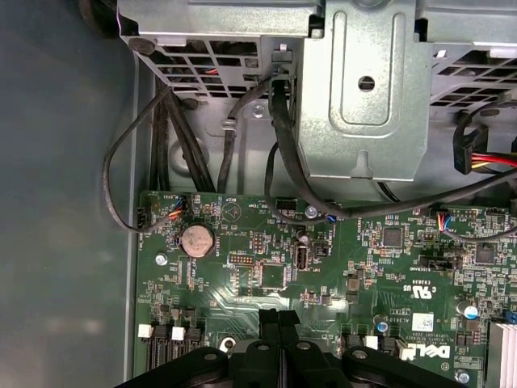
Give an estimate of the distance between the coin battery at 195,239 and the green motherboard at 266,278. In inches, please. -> Just about 2.0 inches.
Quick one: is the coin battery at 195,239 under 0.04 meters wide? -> yes
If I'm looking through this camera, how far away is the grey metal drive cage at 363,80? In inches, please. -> Close to 4.7 inches.
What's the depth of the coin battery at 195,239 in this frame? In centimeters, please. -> The depth is 19.9 centimeters.
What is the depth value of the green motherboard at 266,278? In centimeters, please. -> That's 20.4 centimeters.
